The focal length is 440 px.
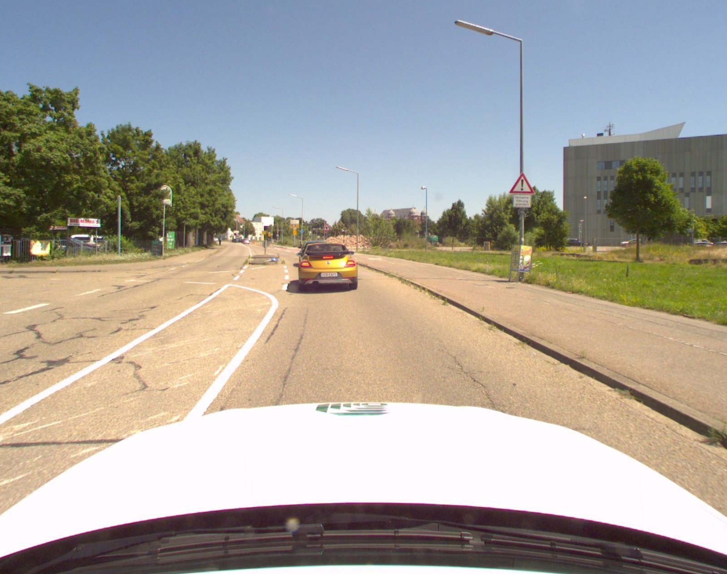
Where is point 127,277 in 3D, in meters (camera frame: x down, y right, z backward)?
(-0.40, -9.78, -17.77)

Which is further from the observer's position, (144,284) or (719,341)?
(144,284)

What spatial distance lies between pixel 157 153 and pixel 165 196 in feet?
12.1

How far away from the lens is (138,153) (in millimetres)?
30936

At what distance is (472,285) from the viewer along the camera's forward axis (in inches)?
547

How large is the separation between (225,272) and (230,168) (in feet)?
133

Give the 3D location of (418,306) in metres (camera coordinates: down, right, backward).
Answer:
(0.41, 1.19, -10.02)

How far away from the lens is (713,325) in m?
7.71

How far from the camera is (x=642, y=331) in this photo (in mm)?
7095

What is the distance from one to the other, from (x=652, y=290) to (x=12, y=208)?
2618cm

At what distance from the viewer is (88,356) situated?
592 centimetres

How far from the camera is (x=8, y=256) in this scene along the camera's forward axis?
21.3m

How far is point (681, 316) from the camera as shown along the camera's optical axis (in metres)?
8.74

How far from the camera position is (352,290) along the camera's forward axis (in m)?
13.0

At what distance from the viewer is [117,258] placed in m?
25.8

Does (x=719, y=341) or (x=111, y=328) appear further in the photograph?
(x=111, y=328)

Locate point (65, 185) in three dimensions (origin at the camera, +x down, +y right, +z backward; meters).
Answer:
(-5.63, -16.83, -23.54)

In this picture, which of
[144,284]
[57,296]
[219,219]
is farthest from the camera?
[219,219]

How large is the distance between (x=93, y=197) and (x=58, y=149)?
276 inches

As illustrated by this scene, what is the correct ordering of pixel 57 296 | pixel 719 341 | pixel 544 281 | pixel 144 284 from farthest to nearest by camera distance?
pixel 144 284 > pixel 544 281 > pixel 57 296 > pixel 719 341

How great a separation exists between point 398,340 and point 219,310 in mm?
4859

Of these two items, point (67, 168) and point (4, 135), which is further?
point (67, 168)

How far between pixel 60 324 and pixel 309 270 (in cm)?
600
